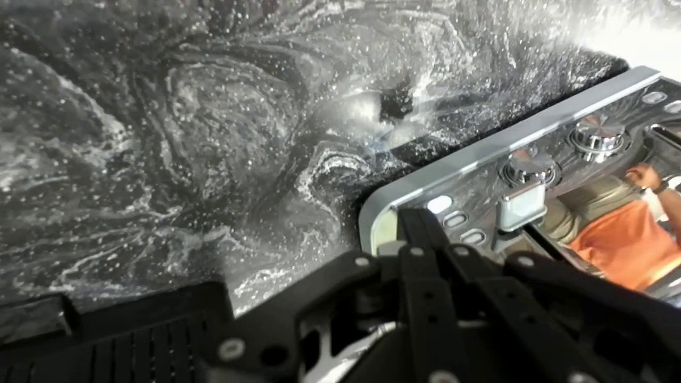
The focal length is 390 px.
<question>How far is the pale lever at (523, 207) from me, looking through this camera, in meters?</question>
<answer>0.221 meters</answer>
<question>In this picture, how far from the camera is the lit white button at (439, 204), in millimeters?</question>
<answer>252 millimeters</answer>
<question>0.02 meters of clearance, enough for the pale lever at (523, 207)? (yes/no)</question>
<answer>No</answer>
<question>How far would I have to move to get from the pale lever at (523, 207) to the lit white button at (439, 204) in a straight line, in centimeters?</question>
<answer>5.0 centimeters</answer>
